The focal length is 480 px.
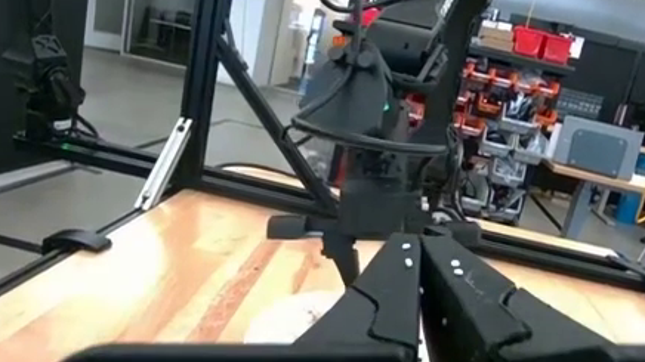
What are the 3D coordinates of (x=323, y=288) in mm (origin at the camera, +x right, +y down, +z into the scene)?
(2, 118, 534)

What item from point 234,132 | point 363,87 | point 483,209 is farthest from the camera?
point 234,132

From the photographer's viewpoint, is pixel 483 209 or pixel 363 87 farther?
pixel 483 209

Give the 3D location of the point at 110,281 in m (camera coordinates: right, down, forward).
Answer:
(-0.199, 0.095, 0.478)

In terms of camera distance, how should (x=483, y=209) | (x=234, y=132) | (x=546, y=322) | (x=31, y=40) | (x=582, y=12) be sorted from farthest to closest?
(x=582, y=12)
(x=234, y=132)
(x=483, y=209)
(x=31, y=40)
(x=546, y=322)

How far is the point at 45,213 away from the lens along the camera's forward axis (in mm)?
2538

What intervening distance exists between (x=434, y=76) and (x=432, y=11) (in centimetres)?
7.8

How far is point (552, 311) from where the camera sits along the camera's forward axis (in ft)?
0.214

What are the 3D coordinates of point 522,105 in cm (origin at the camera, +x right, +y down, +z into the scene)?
(90.1, -33.9, 205.6)

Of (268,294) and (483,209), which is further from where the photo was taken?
(483,209)

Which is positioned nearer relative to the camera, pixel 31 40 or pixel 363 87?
pixel 363 87

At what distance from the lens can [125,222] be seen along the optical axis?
605mm

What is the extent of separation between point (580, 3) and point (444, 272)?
5027 mm

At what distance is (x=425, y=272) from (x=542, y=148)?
227.0 centimetres

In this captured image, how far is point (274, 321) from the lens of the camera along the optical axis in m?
0.451

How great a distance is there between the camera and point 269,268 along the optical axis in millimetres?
560

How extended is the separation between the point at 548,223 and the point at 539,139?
1.267 metres

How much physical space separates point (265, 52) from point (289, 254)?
456.1 cm

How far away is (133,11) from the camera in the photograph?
184.95 inches

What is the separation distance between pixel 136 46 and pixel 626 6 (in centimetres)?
465.6

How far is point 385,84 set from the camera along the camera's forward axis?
13.67 inches

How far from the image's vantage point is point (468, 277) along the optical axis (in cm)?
7.7

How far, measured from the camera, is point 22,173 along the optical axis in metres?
2.909
